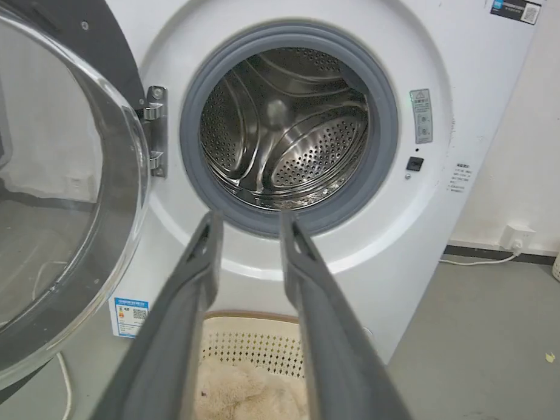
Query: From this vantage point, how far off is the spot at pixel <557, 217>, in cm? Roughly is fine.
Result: The camera is 113 cm from the spot at pixel <557, 217>.
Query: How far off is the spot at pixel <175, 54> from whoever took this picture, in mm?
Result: Maybe 395 mm.
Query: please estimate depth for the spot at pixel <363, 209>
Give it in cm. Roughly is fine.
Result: Roughly 51 cm.
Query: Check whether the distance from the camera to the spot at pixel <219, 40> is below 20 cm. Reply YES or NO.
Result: NO
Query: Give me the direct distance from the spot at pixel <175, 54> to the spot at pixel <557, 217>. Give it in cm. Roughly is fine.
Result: It comes to 142 cm.
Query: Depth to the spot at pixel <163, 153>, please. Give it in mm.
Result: I'd say 450 mm.
